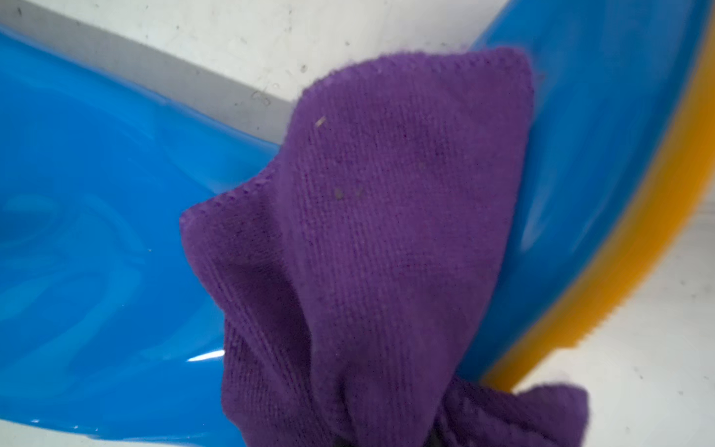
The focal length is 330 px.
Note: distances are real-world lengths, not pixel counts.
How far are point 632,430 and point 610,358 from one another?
0.039 m

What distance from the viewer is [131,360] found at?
16.2cm

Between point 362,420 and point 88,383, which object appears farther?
point 88,383

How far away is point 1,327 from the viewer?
0.170m

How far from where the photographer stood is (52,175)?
0.158 metres

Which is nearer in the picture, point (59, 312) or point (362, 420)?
point (362, 420)

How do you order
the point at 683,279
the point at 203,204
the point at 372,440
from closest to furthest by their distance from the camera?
the point at 372,440 < the point at 203,204 < the point at 683,279

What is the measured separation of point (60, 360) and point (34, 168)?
0.083 metres

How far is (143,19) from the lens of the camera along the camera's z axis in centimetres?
15.5

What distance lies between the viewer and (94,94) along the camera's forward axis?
0.501 feet

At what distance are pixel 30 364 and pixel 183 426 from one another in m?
0.077

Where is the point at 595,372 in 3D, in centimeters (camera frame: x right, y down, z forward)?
(12.0, 7.0, 15.7)

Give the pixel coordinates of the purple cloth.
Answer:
(387, 232)

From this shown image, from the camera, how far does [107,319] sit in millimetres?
159

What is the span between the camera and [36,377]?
0.173 metres

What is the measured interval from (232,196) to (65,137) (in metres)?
0.118

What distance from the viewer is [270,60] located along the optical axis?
0.152 meters

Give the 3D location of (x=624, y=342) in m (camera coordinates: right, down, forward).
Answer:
(0.133, 0.055, 0.153)
